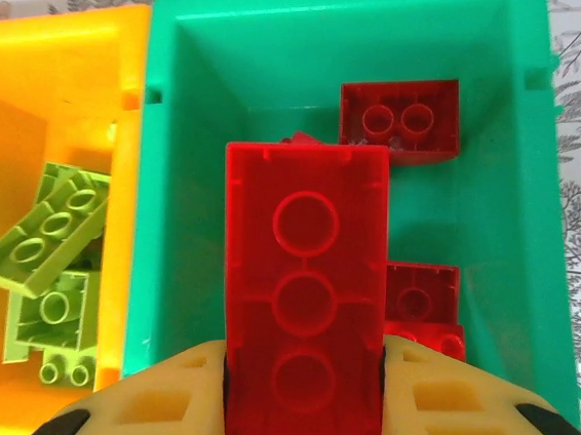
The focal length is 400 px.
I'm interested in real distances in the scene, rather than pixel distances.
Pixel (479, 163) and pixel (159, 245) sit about 11.2cm from each other.
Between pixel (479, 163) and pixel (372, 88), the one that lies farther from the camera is pixel (372, 88).
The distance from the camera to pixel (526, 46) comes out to 10.6cm.
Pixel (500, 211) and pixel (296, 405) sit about 8.4cm from each other.
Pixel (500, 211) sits 12.0cm from the camera.
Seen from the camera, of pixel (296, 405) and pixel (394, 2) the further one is pixel (394, 2).
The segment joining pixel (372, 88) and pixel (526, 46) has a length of 6.5cm.
